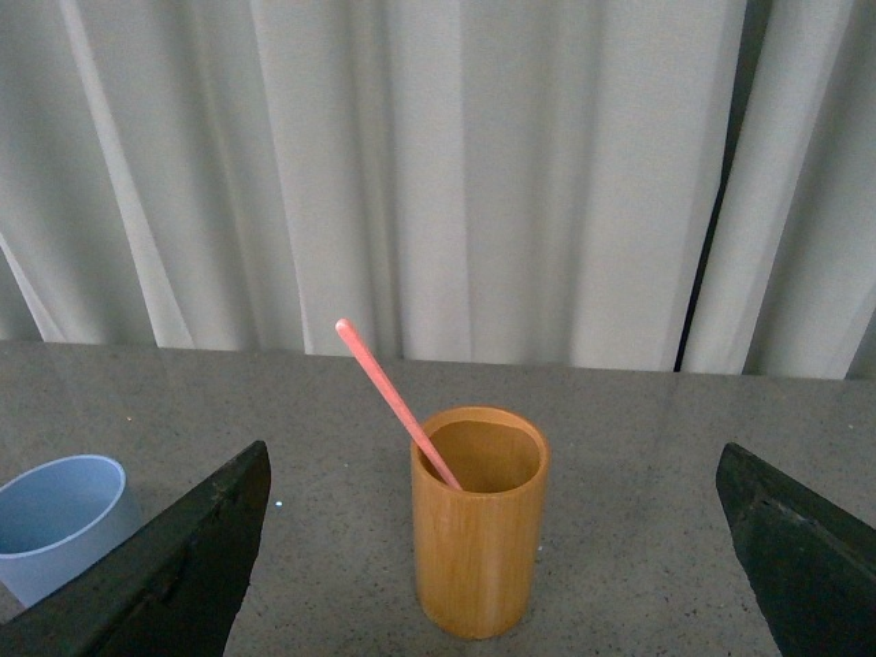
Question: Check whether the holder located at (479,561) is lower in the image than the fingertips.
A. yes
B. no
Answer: A

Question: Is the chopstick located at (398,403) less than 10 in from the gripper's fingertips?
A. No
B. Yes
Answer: B

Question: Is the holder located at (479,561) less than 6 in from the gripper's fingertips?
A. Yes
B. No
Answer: B

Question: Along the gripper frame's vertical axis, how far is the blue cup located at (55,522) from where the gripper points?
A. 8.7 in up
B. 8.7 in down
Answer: B

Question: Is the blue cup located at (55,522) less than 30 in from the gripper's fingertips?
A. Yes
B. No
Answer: A

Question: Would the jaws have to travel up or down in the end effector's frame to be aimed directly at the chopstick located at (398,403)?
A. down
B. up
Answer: A

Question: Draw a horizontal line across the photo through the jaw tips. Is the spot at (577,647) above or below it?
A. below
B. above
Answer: A

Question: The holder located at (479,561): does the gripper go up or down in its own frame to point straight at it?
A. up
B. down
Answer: B

